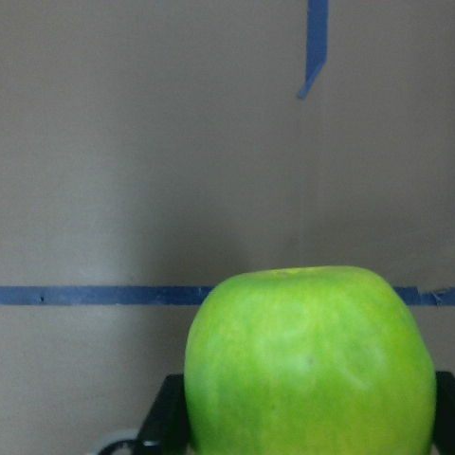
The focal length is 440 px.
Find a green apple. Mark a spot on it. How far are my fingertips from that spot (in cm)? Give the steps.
Where the fingertips would meet: at (305, 386), depth ≈ 16.0 cm
Green apple: at (308, 360), depth ≈ 12.2 cm
Forward = object depth - fingertip depth = 12.2 - 16.0 = -3.8 cm
Right of the fingertips ≈ -0.2 cm
Down from the fingertips ≈ -2.1 cm
Straight-line distance = √(forward² + right² + down²) = √((-3.8)² + (-0.2)² + (-2.1)²) = 4.3 cm
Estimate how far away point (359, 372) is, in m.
0.122
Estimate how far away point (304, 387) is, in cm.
11.9
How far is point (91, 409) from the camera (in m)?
0.232
